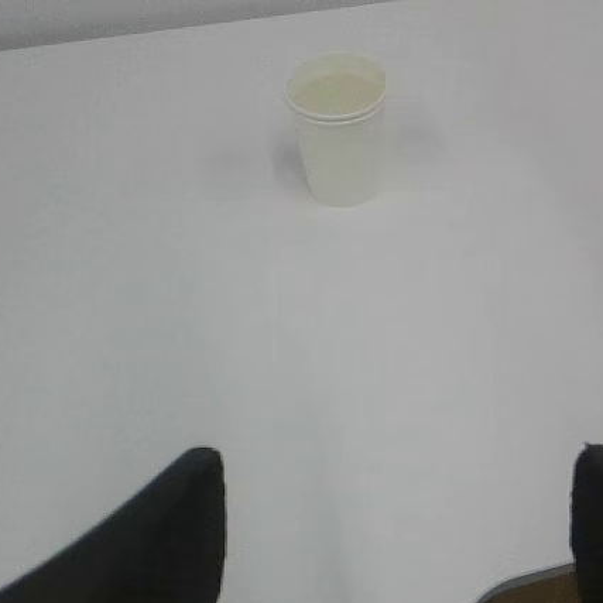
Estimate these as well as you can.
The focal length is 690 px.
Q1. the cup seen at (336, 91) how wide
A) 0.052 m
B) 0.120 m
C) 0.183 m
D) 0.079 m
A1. A

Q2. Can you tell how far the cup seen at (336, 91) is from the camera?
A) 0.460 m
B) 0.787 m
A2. A

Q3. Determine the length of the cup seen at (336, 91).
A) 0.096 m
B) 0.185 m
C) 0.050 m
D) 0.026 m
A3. A

